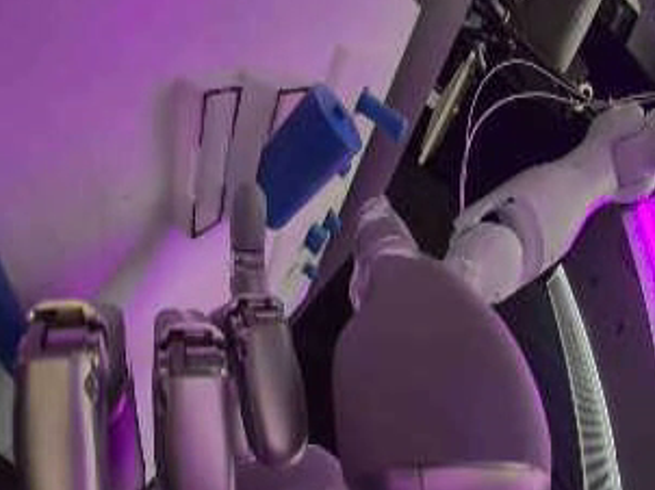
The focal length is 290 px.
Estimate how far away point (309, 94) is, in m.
0.12
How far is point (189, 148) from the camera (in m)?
0.10
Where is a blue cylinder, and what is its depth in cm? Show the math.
Position in the image: (317, 139)
Edge pixels: (275, 134), (324, 183)
Size in the image = sqrt((324 - 275)^2 + (183 - 134)^2) = 69 px
Real size: about 2.9 cm
Distance = focal length * real size / size in the image = 290 * 2.9 / 69 = 12.2 cm
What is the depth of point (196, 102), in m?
0.09
